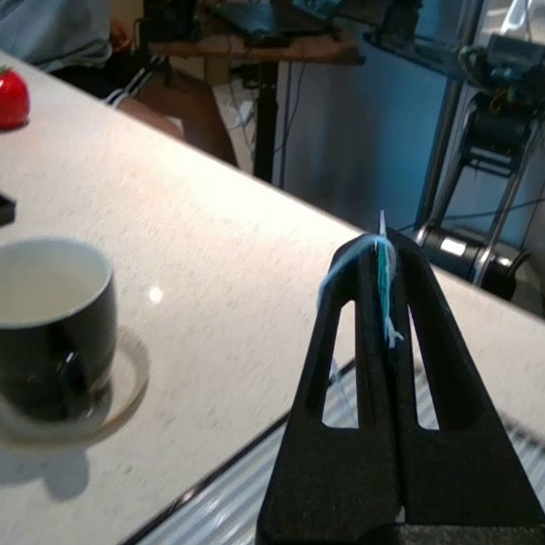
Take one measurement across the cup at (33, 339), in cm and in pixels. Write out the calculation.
Physical size ≈ 11.6 cm
Edge pixels: (26, 240), (39, 421)
Apparent size = sqrt((39 - 26)^2 + (421 - 240)^2) = 181 px
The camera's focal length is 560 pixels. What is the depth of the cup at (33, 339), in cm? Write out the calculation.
Distance from the camera = focal length * physical size / apparent size = 560 * 11.6 / 181 = 35.9 cm
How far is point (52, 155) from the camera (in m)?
0.677
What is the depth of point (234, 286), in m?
0.503
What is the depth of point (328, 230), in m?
0.597
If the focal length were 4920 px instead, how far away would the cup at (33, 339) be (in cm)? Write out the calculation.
Distance from the camera = focal length * physical size / apparent size = 4920 * 11.6 / 181 = 315.3 cm
